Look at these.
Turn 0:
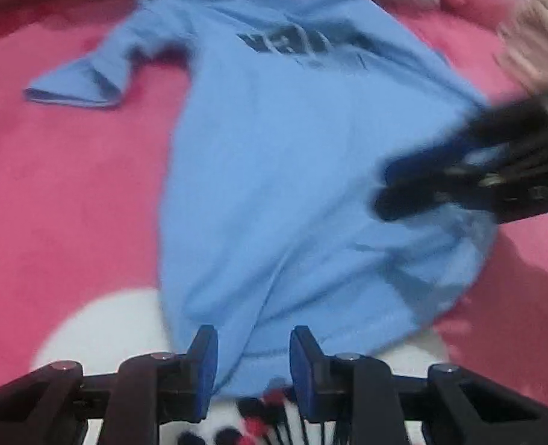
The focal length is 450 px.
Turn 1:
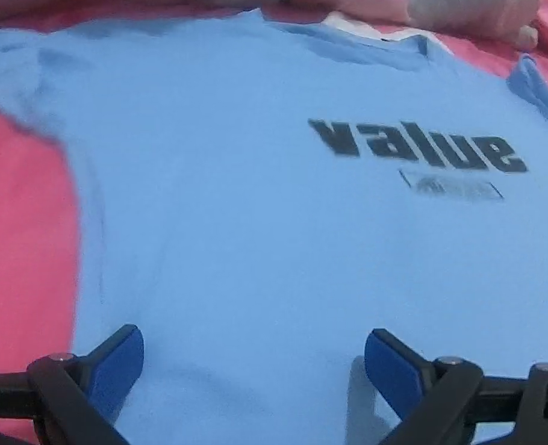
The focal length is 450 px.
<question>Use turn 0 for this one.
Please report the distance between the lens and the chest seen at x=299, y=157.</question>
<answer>about 12.1 inches</answer>
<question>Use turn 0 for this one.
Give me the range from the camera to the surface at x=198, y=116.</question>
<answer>about 12.4 inches</answer>
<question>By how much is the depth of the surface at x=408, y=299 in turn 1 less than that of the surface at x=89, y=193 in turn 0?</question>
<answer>1.9 inches</answer>
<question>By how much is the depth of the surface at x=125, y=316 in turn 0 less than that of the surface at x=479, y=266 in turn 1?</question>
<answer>1.2 inches</answer>
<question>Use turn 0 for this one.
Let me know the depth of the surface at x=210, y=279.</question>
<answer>about 8.4 inches</answer>
